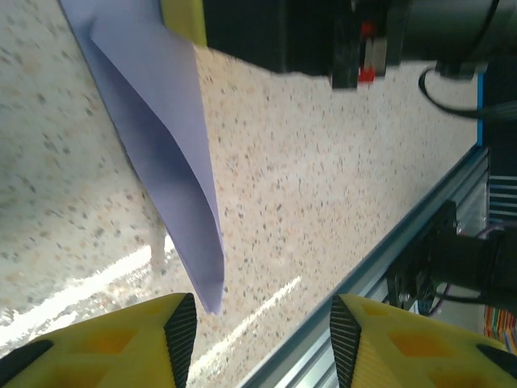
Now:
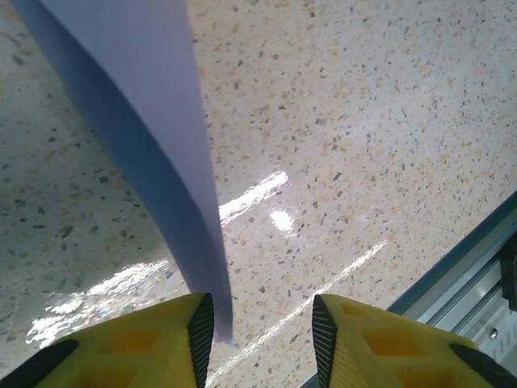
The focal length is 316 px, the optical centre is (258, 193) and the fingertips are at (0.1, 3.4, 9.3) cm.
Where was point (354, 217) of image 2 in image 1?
[289, 238]
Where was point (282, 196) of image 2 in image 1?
[243, 218]
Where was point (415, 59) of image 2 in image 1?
[328, 132]
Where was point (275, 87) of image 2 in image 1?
[243, 143]
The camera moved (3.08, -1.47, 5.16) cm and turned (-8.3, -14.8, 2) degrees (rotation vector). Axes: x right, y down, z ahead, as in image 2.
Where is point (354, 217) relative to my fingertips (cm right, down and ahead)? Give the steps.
Match in image 1: (289, 238)
Lens distortion: small
Without the rotation = (289, 238) rotated by (8.3, 14.8, -2) degrees = (376, 190)
Shift in y = 190 - 217 = -27 px
Pixels from centre = 190 - 193 = -3 px
Depth = (focal length * move down - pixels from centre * move ahead) / shift = (316 * (-1.47) - (-3) * 5.16) / (-27) = (-464.52 - (-15.48)) / (-27) = -449.04 / (-27) = 16.6 cm
Right of the camera = (x - centre x) * depth / focal length = (354 - 258) * 16.6 / 316 = 5.0 cm
Down from the camera = (y - centre y) * depth / focal length = (217 - 193) * 16.6 / 316 = 1.3 cm
From the fingertips = (right, down, depth) - fingertips = (5.0, 1.3, 16.6) - (0.1, 3.4, 9.3) = (4.9, -2.1, 7.3) cm
Between the fingers? no
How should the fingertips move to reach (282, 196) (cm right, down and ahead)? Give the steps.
Match in image 1: (243, 218)
Lens distortion: small
Without the rotation = (243, 218) rotated by (8.3, 14.8, -2) degrees = (326, 171)
Shift in x = 326 - 282 = 44 px
Pixels from centre = 326 - 258 = 68 px
Depth = (focal length * move right - pixels from centre * move ahead) / shift = (316 * 3.08 - 68 * 5.16) / 44 = (973.28 - 350.88) / 44 = 622.4 / 44 = 14.1 cm
Right of the camera = (x - centre x) * depth / focal length = (282 - 258) * 14.1 / 316 = 1.1 cm
Down from the camera = (y - centre y) * depth / focal length = (196 - 193) * 14.1 / 316 = 0.1 cm
From the fingertips = (right, down, depth) - fingertips = (1.1, 0.1, 14.1) - (0.1, 3.4, 9.3) = (1.0, -3.3, 4.8) cm
Between the fingers? no
